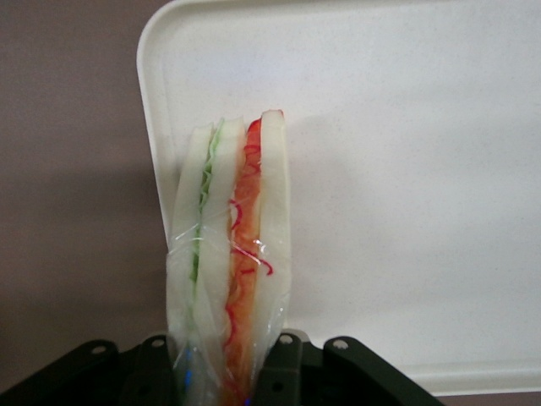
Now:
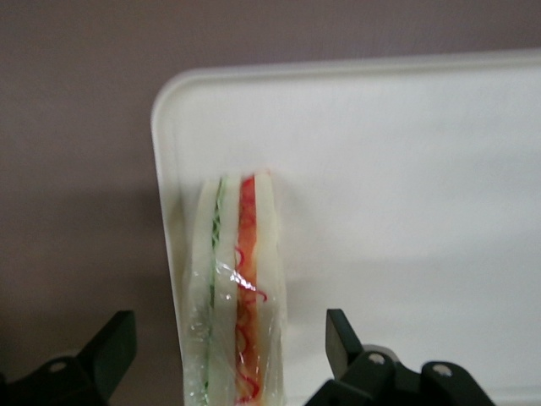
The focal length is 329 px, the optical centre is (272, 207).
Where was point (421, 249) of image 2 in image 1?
[450, 205]
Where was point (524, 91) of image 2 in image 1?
out of view
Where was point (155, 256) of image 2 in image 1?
[148, 220]
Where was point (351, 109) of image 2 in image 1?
[371, 39]
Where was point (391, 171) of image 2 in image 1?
[418, 114]
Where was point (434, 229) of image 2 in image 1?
[465, 182]
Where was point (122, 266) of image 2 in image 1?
[112, 232]
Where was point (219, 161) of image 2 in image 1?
[217, 106]
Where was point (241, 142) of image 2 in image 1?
[242, 83]
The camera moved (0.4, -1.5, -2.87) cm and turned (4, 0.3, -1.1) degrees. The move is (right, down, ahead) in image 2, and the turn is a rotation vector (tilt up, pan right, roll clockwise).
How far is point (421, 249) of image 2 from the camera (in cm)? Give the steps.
Same point in image 1: (450, 205)
Lens distortion: small
Without the rotation = (450, 205) rotated by (-4, -0.3, 1.1) degrees = (448, 231)
Parallax in x = 448 - 421 = 27 px
Pixels from centre = 448 - 272 = 176 px
Depth = (focal length * move right - pixels from centre * move ahead) / parallax = (329 * 0.4 - 176 * (-2.87)) / 27 = (131.6 - (-505.12)) / 27 = 636.72 / 27 = 23.6 cm
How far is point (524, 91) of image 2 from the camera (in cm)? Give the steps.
Same point in image 1: out of view, so can't triangulate
Depth: about 21.6 cm
